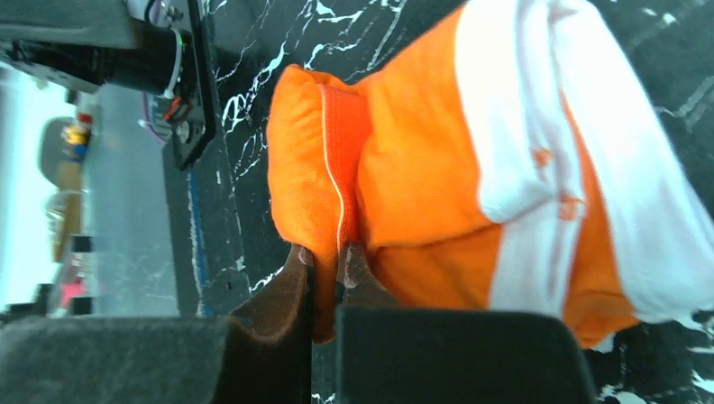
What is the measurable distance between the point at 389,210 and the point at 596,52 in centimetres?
7.2

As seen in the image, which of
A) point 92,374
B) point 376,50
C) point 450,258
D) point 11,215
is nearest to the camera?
point 92,374

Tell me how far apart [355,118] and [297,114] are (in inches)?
0.84

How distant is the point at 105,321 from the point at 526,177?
0.295ft

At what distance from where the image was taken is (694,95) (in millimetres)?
100

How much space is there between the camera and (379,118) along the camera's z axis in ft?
0.467

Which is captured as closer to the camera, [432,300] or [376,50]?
[432,300]

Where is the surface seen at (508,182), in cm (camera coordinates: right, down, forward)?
(3.8, -0.5, 9.7)

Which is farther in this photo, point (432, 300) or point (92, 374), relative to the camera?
point (432, 300)

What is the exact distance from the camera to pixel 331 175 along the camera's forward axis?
0.137 meters

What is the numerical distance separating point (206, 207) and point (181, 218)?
0.052 meters

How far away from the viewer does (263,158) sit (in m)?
0.254

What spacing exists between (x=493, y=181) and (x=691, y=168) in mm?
51

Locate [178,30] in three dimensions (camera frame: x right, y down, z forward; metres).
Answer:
(-0.165, -0.159, 0.357)

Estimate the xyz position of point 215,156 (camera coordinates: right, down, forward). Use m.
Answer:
(-0.114, -0.037, 0.312)

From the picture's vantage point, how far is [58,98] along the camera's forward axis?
2158 mm

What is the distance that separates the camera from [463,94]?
0.107 meters

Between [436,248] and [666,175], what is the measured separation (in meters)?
0.059

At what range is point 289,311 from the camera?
7.9cm

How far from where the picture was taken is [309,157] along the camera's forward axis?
139mm

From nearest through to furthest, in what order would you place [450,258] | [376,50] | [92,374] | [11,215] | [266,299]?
[92,374] → [266,299] → [450,258] → [376,50] → [11,215]

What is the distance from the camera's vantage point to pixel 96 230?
0.651 metres

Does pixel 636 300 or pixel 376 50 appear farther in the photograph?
pixel 376 50
